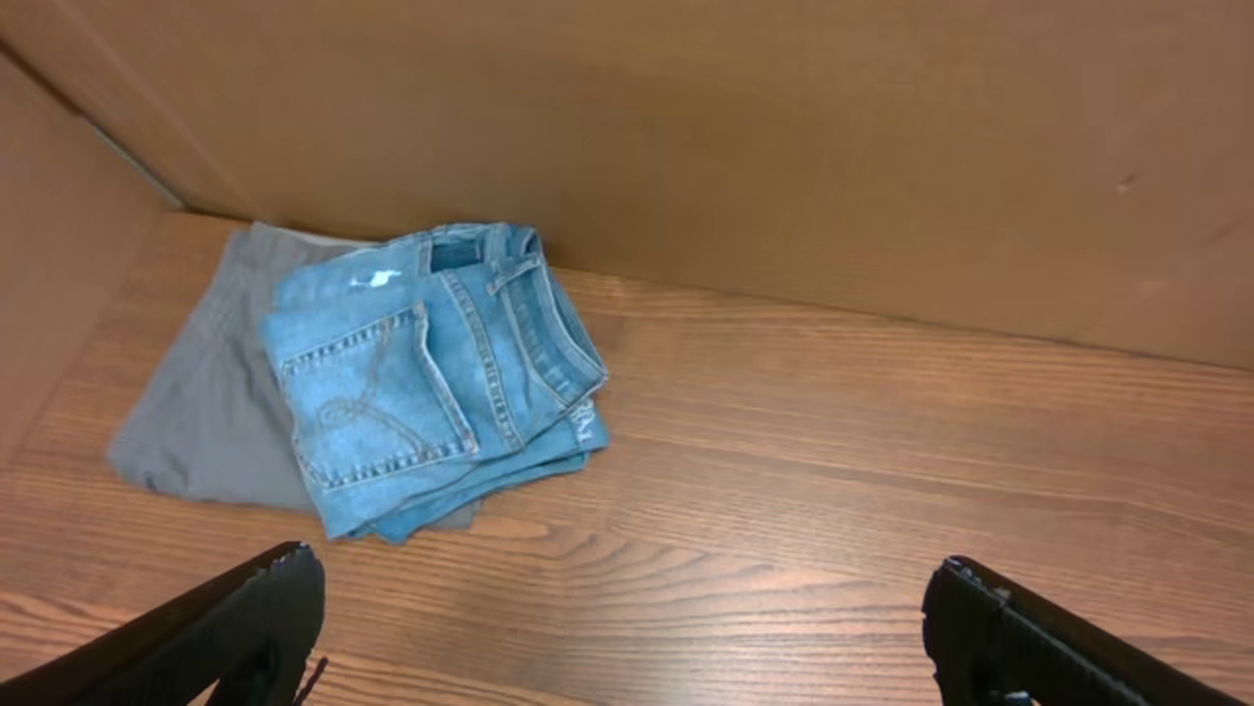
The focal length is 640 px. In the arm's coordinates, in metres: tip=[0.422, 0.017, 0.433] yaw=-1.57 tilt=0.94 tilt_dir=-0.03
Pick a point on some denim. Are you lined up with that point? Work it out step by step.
Denim: pixel (437, 363)
Going straight down, the gripper lands at: (597, 665)
Gap right in the image ~ -0.133 m
Gap up in the image ~ 0.208 m
Image right, in the arm's axes = (cos(yaw), sin(yaw)) = (cos(-1.57), sin(-1.57)) = (0.001, -1.000)
Image up, in the arm's axes = (-sin(yaw), cos(yaw)) = (1.000, 0.001)
Move = gap right * image right + gap up * image up = -0.133 * (0.001, -1.000) + 0.208 * (1.000, 0.001) = (0.208, 0.133) m
Goal = tip + move = (0.422, 0.017) + (0.208, 0.133) = (0.630, 0.150) m
Distance to move = sqrt(0.208**2 + 0.133**2) = 0.247 m
Lined up (within 0.02 m)? 0.247 >= 0.02, so no
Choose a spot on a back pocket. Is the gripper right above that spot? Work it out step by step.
Back pocket: pixel (381, 420)
Going straight down, the gripper lands at: (597, 665)
Gap right in the image ~ -0.172 m
Gap up in the image ~ 0.164 m
Image right, in the arm's axes = (cos(yaw), sin(yaw)) = (cos(-1.57), sin(-1.57)) = (0.001, -1.000)
Image up, in the arm's axes = (-sin(yaw), cos(yaw)) = (1.000, 0.001)
Move = gap right * image right + gap up * image up = -0.172 * (0.001, -1.000) + 0.164 * (1.000, 0.001) = (0.164, 0.172) m
Goal = tip + move = (0.422, 0.017) + (0.164, 0.172) = (0.586, 0.189) m
Distance to move = sqrt(0.164**2 + 0.172**2) = 0.238 m
Lined up (within 0.02 m)? 0.238 >= 0.02, so no
